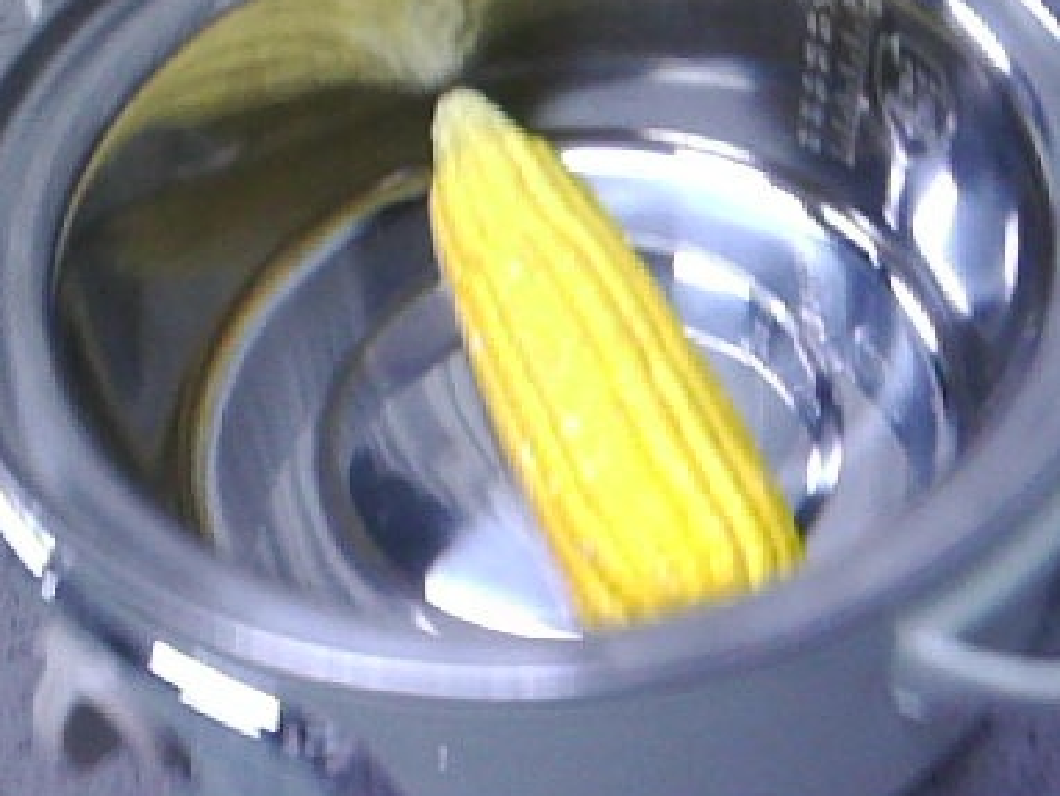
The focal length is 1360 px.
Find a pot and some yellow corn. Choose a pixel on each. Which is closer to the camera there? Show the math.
Pot: at (869, 153), depth ≈ 34.0 cm
Yellow corn: at (659, 506), depth ≈ 27.4 cm
Compare the depths: 27.4 < 34.0
Closer to the camera: yellow corn
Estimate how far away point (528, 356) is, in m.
0.301
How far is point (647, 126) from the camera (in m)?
0.369
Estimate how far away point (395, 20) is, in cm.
34.1
